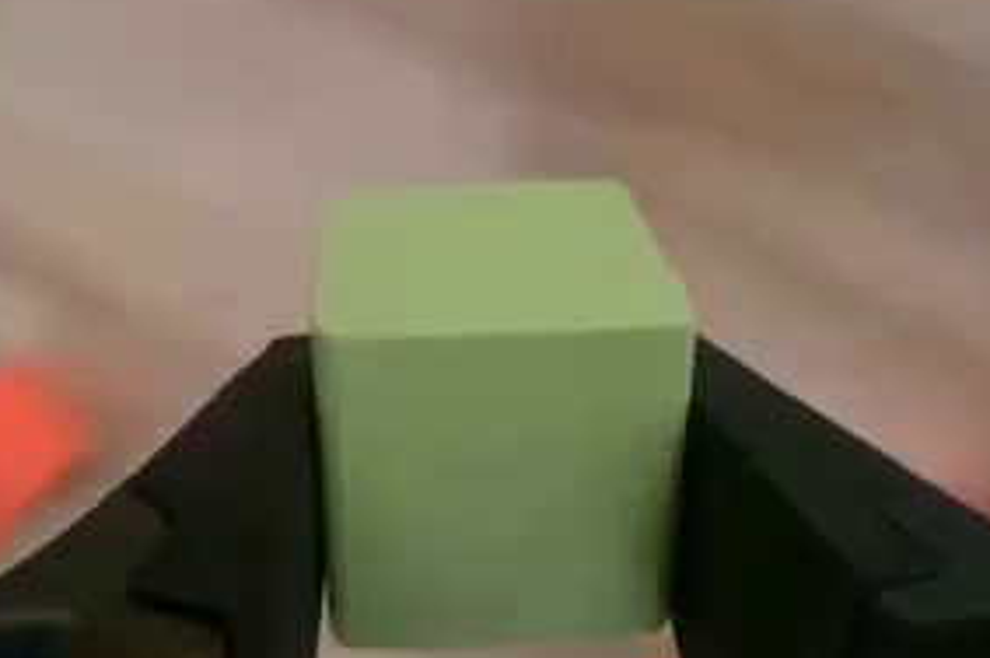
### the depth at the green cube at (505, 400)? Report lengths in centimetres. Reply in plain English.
The green cube at (505, 400) lies at roughly 8.6 cm from the camera.

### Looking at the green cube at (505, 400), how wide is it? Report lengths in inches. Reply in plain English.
From the image, the width of the green cube at (505, 400) is estimated at 1.1 in.

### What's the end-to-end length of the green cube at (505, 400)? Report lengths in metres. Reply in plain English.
From one end to the other, the green cube at (505, 400) is roughly 0.040 m.

